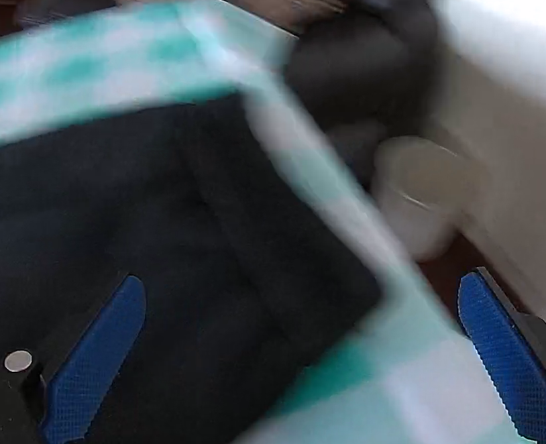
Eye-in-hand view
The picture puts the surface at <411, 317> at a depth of 0.22 metres.
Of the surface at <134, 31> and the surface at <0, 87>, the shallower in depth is the surface at <0, 87>.
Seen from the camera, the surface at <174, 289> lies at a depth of 0.21 metres.
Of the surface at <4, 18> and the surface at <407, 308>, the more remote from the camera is the surface at <4, 18>.
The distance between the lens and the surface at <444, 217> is 0.88 metres.
